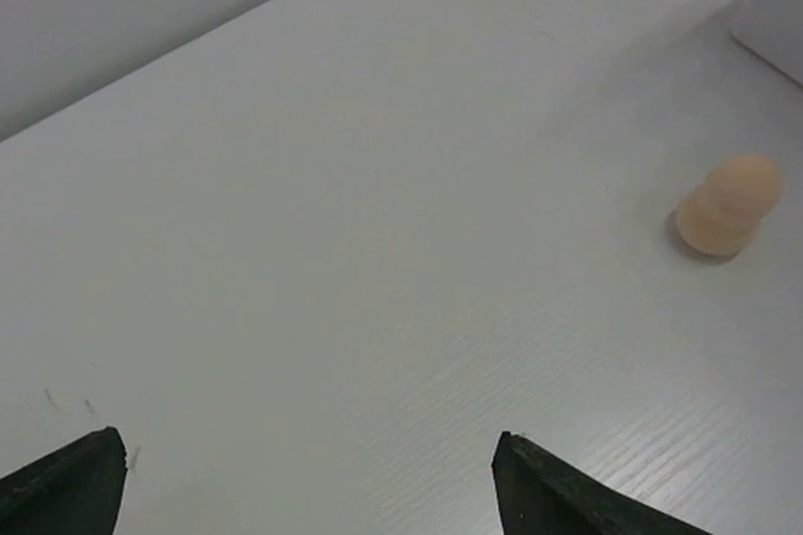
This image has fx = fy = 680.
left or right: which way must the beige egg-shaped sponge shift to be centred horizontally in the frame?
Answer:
left
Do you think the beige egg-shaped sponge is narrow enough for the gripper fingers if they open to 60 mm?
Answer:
Yes
